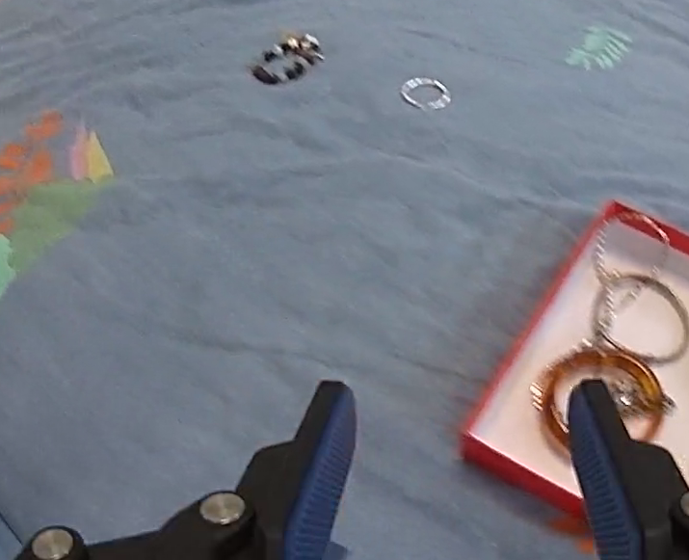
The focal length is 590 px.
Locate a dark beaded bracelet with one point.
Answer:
(283,61)

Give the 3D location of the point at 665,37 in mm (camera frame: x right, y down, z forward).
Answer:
(352, -274, 553)

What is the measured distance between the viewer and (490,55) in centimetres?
52.9

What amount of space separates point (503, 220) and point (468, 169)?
0.188 ft

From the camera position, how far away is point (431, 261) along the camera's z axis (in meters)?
0.40

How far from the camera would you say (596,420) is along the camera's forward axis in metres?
0.10

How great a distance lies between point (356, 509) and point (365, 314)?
12.5 cm

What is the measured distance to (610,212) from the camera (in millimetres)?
381

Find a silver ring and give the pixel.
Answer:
(423,93)

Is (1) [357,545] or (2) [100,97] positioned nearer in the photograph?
(1) [357,545]

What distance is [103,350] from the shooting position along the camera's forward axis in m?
0.39

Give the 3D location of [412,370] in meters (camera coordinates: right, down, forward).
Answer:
(0.040, 0.055, 0.354)

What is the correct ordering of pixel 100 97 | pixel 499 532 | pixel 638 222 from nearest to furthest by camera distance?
pixel 499 532, pixel 638 222, pixel 100 97

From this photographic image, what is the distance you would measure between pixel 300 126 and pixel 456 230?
16.8cm

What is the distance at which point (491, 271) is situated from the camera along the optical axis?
15.26 inches

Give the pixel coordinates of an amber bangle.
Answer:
[557, 377]

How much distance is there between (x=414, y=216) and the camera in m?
0.42

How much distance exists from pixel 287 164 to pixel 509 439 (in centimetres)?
27.0

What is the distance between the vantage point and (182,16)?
1.995ft

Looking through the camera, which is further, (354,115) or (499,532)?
(354,115)
